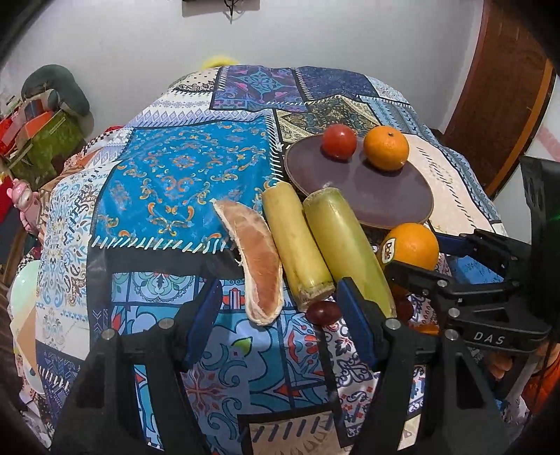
distance camera the pomelo wedge at (x=260, y=263)
Use millimeters. Format: JSON
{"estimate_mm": 149}
Is point (x=204, y=195) located more distant from the camera compared to point (x=314, y=209)? Format: JSON
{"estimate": true}
Estimate the distance between the camera and point (x=323, y=155). Use millimeters. Format: JSON
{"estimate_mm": 273}
What is the distance between the camera and point (x=357, y=181) in millimeters? Format: JSON
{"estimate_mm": 249}
am i right that point (x=333, y=75) is further from camera than point (x=356, y=380)
Format: JSON
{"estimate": true}
Range to point (x=404, y=75) in millimeters? Format: JSON
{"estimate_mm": 1141}
